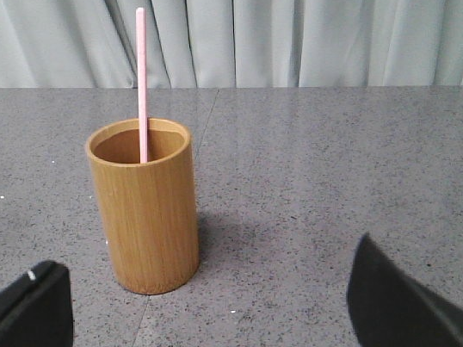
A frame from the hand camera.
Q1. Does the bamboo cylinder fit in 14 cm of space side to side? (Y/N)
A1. Y

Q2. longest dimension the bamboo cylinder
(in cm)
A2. That's around 14.9 cm.

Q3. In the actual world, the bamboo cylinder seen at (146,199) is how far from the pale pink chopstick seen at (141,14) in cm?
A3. Roughly 14.8 cm.

